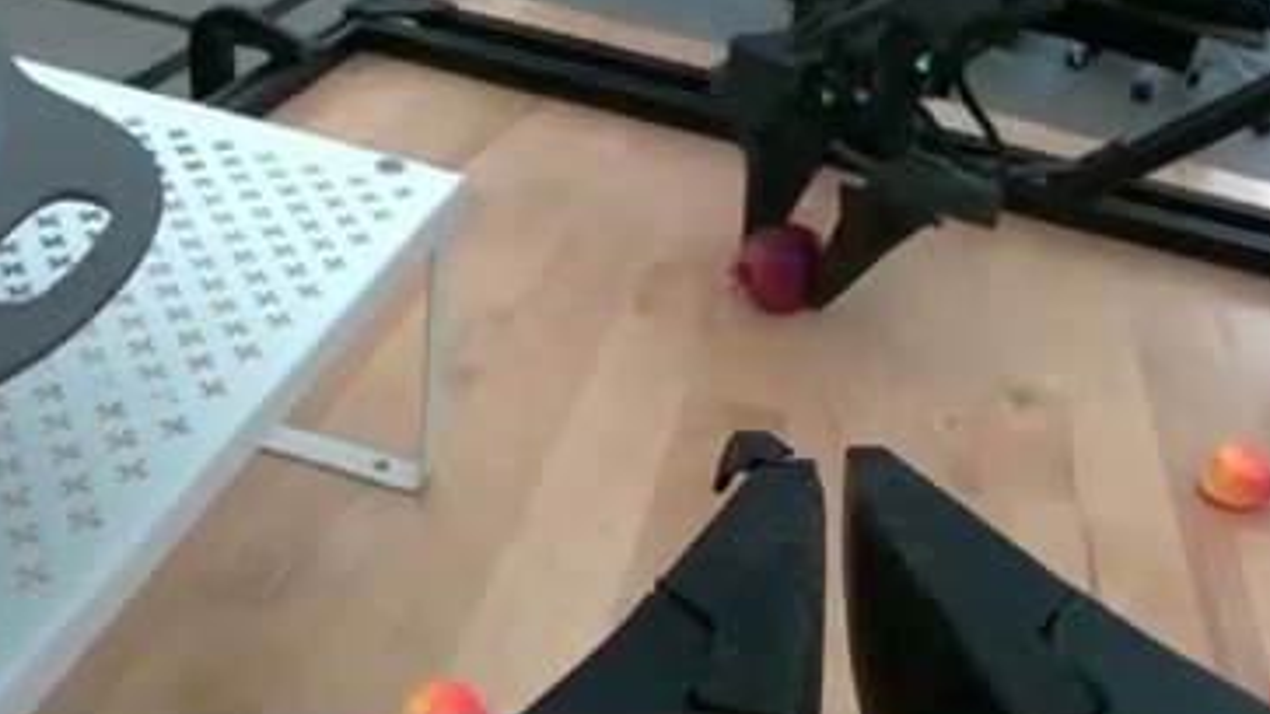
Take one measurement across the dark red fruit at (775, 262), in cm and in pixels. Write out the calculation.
Physical size ≈ 4.6 cm
Edge pixels: (762, 310), (786, 226)
Size in pixels = √((786 − 762)² + (310 − 226)²) = 87 px
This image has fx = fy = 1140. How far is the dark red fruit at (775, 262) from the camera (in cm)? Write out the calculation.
Distance = focal length × physical size ÷ size in pixels = 1140 × 4.6 ÷ 87 = 60.3 cm
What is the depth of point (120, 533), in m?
0.23
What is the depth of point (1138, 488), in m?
0.54
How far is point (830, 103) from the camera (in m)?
0.53
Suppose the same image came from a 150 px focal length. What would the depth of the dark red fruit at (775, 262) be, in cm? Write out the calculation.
Distance = focal length × physical size ÷ size in pixels = 150 × 4.6 ÷ 87 = 7.9 cm
